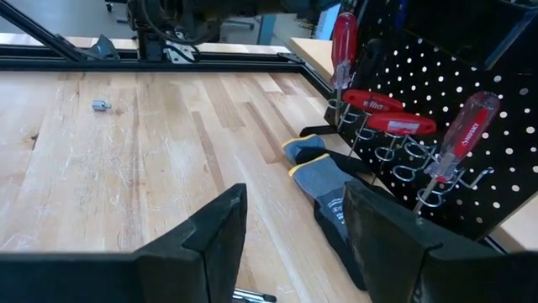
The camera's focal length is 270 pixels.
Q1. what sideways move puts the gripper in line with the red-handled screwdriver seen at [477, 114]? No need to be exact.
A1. Roughly 164 millimetres to the right for the red-handled screwdriver seen at [477, 114].

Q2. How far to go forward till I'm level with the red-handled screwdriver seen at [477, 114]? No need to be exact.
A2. Around 127 millimetres forward.

